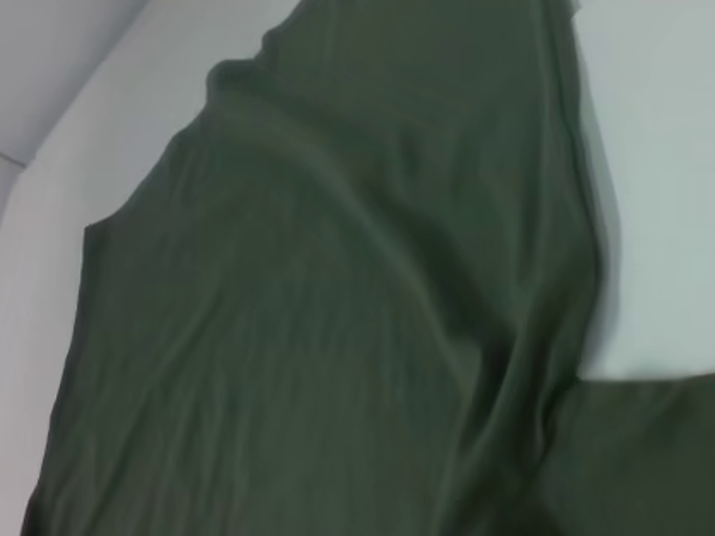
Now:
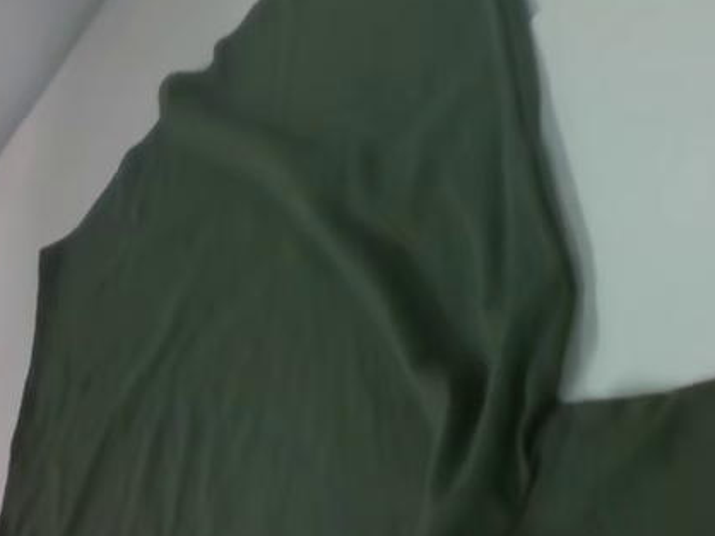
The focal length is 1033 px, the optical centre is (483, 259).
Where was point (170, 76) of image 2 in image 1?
[219, 64]
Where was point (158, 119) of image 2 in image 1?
[205, 104]
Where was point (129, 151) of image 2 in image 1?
[175, 135]
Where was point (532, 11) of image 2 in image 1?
[574, 9]
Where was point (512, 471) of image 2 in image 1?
[535, 437]
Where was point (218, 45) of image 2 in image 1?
[266, 36]
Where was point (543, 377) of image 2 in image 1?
[567, 350]
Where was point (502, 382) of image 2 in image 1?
[528, 354]
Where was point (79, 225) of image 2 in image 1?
[124, 205]
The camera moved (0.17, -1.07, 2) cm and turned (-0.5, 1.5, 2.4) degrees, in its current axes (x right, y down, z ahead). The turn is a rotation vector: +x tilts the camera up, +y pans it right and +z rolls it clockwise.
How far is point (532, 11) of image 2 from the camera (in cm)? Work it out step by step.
Match in image 1: (574, 9)
Lens distortion: small
Without the rotation = (574, 9) rotated by (0.5, -1.5, -2.4) degrees = (536, -3)
Parallax in y = -3 - 11 = -14 px
Pixels from centre = -3 - 259 = -262 px
Depth = (focal length * move down - pixels from centre * move ahead) / parallax = (1033 * (-1.07) - (-262) * 2) / (-14) = (-1105.31 - (-524)) / (-14) = -581.31 / (-14) = 41.5 cm
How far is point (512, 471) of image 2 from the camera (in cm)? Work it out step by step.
Match in image 1: (535, 437)
Lens distortion: small
Without the rotation = (535, 437) rotated by (0.5, -1.5, -2.4) degrees = (515, 426)
Parallax in y = 426 - 471 = -45 px
Pixels from centre = 426 - 259 = 167 px
Depth = (focal length * move down - pixels from centre * move ahead) / parallax = (1033 * (-1.07) - 167 * 2) / (-45) = (-1105.31 - 334) / (-45) = -1439.31 / (-45) = 32.0 cm
